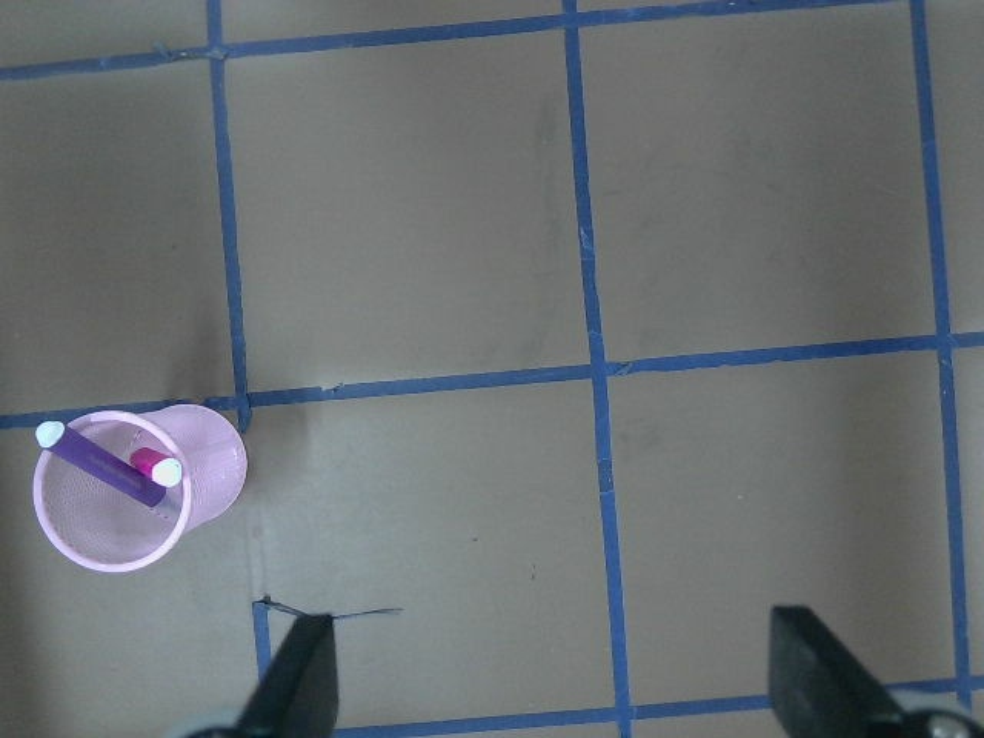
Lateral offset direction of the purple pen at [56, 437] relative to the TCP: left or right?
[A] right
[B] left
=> B
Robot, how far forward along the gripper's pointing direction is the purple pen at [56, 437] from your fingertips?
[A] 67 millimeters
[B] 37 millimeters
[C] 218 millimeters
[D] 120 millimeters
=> C
